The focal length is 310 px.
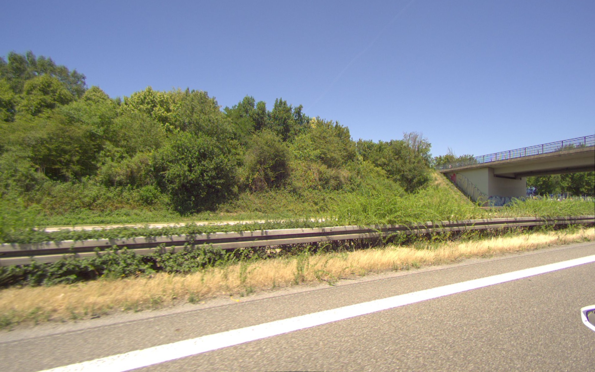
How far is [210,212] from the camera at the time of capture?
26344 mm

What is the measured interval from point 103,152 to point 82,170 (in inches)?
88.5

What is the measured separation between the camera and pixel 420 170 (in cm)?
5140

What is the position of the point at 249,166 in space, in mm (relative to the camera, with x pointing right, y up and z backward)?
(-4923, 2025, -30135)

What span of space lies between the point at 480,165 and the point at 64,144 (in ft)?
172

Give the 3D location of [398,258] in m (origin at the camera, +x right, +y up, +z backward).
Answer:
(2.11, -1.45, -6.53)

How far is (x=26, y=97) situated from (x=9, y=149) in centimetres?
921

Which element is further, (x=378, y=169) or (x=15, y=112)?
(x=378, y=169)

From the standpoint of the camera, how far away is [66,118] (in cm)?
2337

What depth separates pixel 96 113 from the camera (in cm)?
2501

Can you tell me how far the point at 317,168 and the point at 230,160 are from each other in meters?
10.7

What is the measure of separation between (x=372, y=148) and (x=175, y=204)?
55.4m

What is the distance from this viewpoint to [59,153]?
2348cm

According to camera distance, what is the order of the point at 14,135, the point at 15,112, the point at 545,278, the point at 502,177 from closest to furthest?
the point at 545,278 < the point at 14,135 < the point at 15,112 < the point at 502,177

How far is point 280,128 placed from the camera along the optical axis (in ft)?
153

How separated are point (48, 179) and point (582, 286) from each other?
95.0 feet

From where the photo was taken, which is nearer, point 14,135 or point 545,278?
point 545,278

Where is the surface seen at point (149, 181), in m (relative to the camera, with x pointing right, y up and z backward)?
(-12.59, 0.56, -25.60)

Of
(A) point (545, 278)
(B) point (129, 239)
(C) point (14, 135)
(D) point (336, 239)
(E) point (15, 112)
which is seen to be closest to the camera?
(B) point (129, 239)

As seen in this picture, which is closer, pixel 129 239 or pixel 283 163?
pixel 129 239

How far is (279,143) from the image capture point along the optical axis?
31024 mm

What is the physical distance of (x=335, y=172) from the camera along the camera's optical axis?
35613 millimetres

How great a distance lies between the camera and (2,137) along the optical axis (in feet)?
76.2
